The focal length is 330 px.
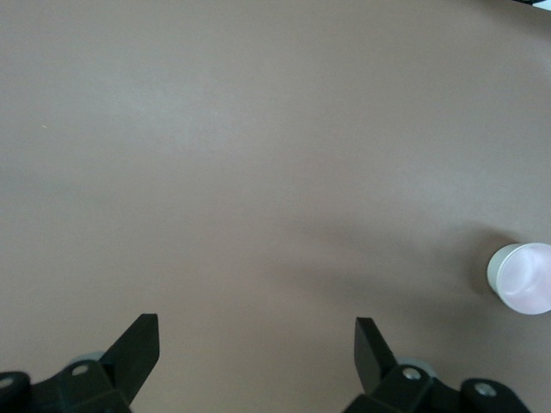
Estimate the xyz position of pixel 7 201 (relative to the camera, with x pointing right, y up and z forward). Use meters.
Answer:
(-0.459, 0.014, 0.560)

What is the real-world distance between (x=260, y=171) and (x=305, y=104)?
0.133 meters

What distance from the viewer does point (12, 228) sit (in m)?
0.565

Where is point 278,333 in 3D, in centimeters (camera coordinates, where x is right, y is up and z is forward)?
(0.1, -21.9, 59.1)

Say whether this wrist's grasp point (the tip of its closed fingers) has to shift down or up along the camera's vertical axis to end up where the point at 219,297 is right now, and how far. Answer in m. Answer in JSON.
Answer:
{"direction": "down", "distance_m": 0.090}

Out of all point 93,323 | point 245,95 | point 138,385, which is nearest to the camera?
point 138,385

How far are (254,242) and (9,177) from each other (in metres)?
0.426

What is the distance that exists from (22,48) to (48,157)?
0.176m

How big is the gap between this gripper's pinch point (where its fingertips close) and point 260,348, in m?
0.468

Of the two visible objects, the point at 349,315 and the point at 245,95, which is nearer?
the point at 245,95

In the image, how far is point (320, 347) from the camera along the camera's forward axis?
59.4cm

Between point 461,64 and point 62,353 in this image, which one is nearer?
point 461,64

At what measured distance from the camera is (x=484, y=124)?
0.560m

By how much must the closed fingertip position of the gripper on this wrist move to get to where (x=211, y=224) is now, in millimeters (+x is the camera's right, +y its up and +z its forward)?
(-104, 37, 405)

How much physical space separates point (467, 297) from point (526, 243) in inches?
5.15

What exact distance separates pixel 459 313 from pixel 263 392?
1.250 feet

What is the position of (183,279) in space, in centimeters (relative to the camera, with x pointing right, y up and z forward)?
(-16.4, -12.0, 57.8)

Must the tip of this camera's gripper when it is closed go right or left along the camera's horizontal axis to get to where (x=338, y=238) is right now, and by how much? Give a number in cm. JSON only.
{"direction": "right", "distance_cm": 11.5}

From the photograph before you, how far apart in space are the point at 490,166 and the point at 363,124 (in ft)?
0.759

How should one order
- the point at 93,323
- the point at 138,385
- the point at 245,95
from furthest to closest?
the point at 93,323 → the point at 245,95 → the point at 138,385

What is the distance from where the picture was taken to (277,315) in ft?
1.928

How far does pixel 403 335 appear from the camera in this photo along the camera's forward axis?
595mm

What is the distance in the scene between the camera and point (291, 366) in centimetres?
59.7

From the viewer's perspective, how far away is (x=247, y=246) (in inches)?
22.60

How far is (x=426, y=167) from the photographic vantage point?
566 millimetres

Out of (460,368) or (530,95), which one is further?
(460,368)

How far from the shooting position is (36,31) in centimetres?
53.3
